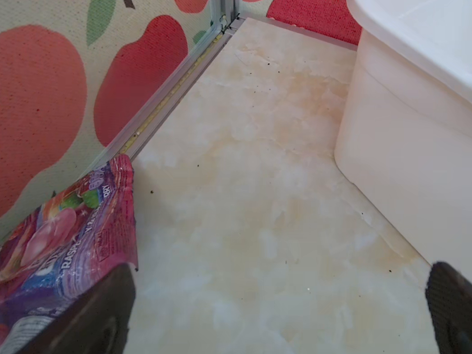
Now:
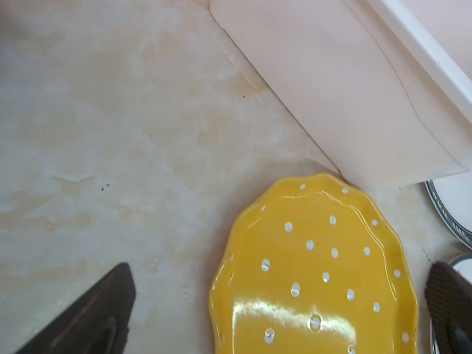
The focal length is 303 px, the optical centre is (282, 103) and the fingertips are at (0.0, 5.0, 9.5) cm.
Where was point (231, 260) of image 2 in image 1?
out of view
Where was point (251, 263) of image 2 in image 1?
out of view
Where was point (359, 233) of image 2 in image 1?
out of view
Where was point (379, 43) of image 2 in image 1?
out of view
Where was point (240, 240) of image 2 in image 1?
out of view
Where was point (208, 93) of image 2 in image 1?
[347, 270]
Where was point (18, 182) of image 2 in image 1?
out of view
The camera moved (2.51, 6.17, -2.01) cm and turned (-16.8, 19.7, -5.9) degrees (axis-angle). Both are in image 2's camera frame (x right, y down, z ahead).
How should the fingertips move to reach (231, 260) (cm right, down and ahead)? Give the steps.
Same point in image 1: out of view, so can't triangulate
Estimated depth ~ 24.0 cm
Right of the camera ~ -4.1 cm
Down from the camera ~ 11.7 cm
Offset = (right, down, depth) - fingertips = (-4.1, 11.7, 24.0) - (0.0, 5.0, 9.5) = (-4.1, 6.7, 14.5) cm
Between the fingers? no
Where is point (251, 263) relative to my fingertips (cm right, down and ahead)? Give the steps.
Same point in image 1: out of view, so can't triangulate
Estimated depth ~ 25.4 cm
Right of the camera ~ -2.6 cm
Down from the camera ~ 12.5 cm
Offset = (right, down, depth) - fingertips = (-2.6, 12.5, 25.4) - (0.0, 5.0, 9.5) = (-2.6, 7.5, 15.9) cm
Between the fingers? no
